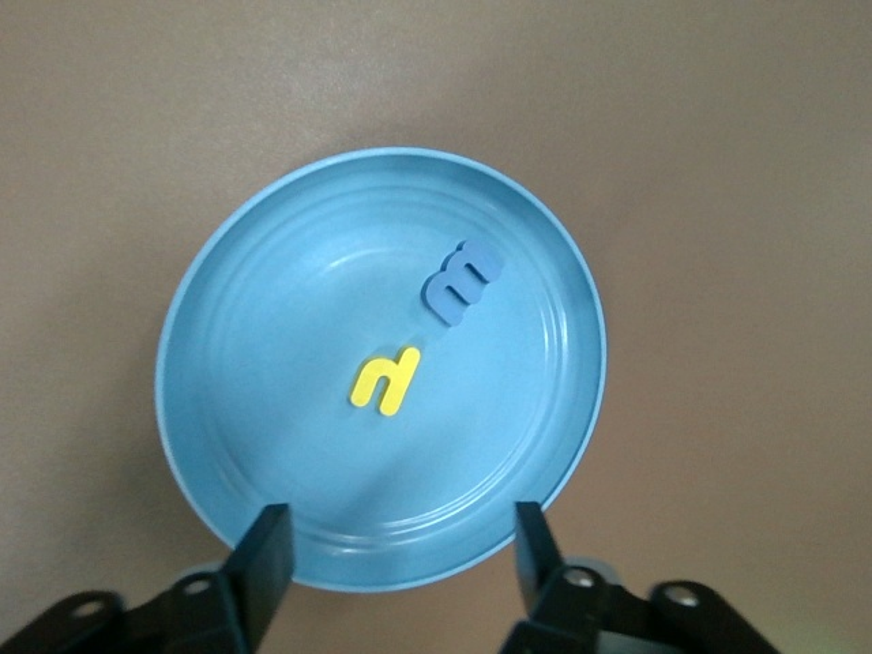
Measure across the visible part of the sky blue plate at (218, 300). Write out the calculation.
True span ≈ 19.5 cm
Edge pixels: (190, 265), (572, 471)
Span in pixels = sqrt((572 - 190)^2 + (471 - 265)^2) = 434 px
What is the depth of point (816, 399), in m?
0.339
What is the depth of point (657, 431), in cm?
30.3
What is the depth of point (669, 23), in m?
0.256
